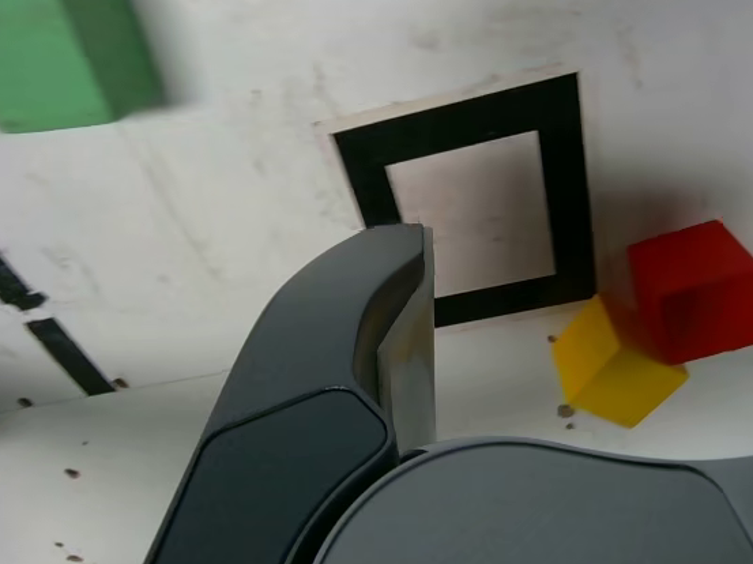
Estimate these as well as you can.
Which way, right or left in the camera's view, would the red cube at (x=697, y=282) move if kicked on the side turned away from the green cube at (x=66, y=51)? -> Left
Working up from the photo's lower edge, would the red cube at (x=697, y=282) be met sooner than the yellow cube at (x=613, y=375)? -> No
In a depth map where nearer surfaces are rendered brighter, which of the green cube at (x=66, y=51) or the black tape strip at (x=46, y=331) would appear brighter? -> The green cube
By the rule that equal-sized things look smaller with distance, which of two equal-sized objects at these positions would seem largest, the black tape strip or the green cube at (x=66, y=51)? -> The green cube
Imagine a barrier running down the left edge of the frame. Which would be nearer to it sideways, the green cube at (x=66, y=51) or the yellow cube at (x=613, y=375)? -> The green cube
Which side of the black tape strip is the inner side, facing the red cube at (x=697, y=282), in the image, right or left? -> Right
